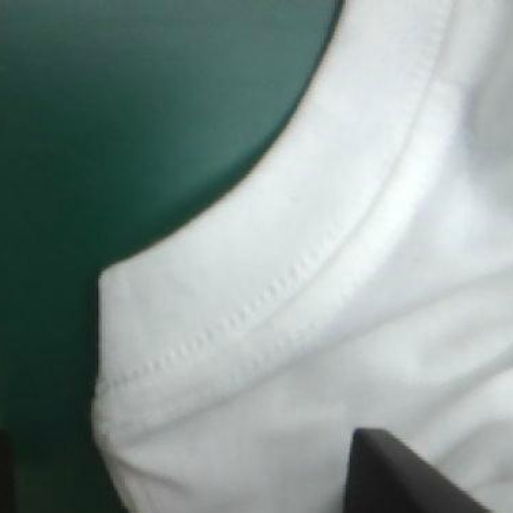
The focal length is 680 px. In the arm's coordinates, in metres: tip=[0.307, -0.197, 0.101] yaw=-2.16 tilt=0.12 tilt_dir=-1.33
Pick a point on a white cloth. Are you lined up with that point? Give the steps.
White cloth: at (411, 273)
Where the gripper would land: (182, 447)
Gap right in the image ≈ 0.044 m
Gap up in the image ≈ 0.032 m
Image right, in the arm's axes = (cos(yaw), sin(yaw)) = (cos(-2.16), sin(-2.16)) = (-0.556, -0.831)
Image up, in the arm's axes = (-sin(yaw), cos(yaw)) = (0.831, -0.556)
Move = gap right × image right + gap up × image up = 0.044 × (-0.556, -0.831) + 0.032 × (0.831, -0.556) = (0.002, -0.054) m
Goal = tip + move = (0.307, -0.197) + (0.002, -0.054) = (0.309, -0.251) m
Distance to move = √(0.002² + (-0.054)²) = 0.054 m
Lined up (within 0.02 m)? 0.054 ≥ 0.02, so no
